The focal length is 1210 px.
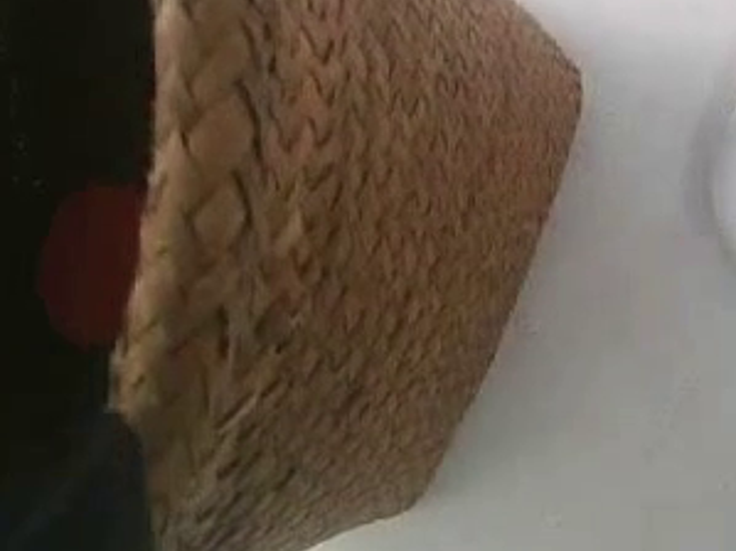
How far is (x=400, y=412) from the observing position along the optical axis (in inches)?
11.74

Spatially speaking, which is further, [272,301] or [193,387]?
[272,301]

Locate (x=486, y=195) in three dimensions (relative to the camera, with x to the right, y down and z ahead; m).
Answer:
(0.030, -0.020, 0.302)

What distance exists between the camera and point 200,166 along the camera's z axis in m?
0.16

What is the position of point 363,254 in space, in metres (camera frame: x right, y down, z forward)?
(-0.001, -0.004, 0.242)

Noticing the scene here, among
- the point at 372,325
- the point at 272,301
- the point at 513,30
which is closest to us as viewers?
the point at 272,301

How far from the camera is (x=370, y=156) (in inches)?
9.33

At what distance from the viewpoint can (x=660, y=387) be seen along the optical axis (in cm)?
36.0

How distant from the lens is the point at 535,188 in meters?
0.34

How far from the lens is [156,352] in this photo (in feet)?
0.52

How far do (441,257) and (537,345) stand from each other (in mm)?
106

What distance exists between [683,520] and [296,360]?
175mm

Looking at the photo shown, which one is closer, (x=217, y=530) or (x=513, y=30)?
(x=217, y=530)

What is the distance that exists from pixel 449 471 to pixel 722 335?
0.316 feet

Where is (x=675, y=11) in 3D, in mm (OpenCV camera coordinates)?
(95, -82, 367)

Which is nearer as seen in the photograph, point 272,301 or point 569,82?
point 272,301

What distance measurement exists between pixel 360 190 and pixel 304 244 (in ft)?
0.09

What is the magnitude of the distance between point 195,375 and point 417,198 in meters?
0.11

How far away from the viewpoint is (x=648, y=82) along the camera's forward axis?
1.212 ft

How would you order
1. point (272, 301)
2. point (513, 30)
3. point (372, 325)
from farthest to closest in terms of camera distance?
point (513, 30) > point (372, 325) > point (272, 301)

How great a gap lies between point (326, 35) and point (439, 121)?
5.7cm

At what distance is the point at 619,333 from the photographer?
36.7cm

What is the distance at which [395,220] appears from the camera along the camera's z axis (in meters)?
0.25
